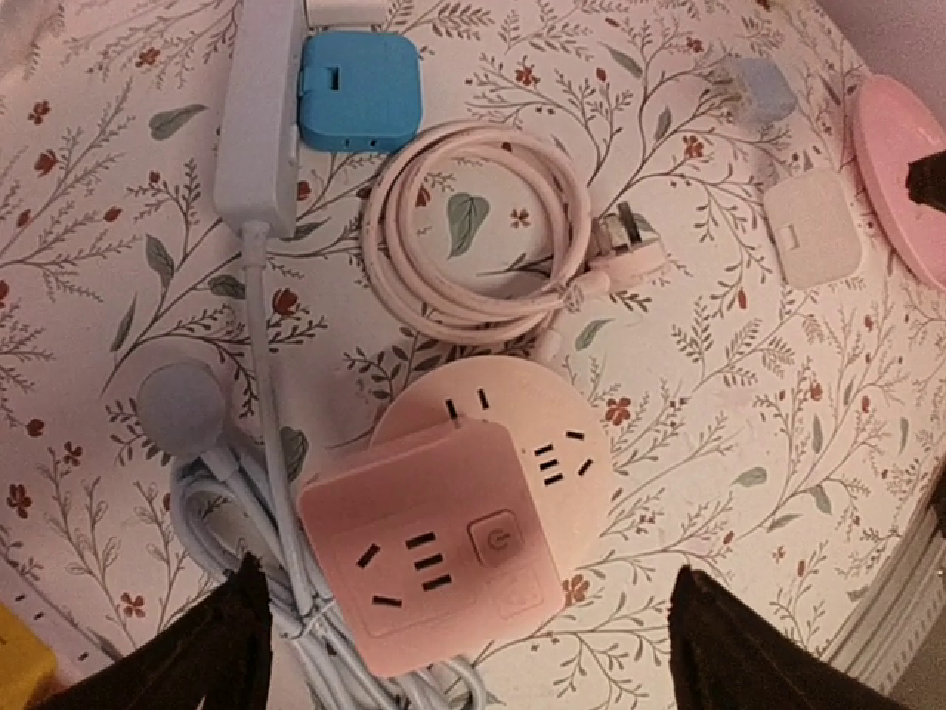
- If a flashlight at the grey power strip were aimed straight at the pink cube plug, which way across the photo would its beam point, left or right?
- Right
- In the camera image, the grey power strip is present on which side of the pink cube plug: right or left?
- Left
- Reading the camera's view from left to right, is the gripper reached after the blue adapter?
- Yes
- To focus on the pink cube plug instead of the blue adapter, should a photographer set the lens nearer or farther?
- Nearer
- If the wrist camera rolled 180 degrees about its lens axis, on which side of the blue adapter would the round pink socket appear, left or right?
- Left
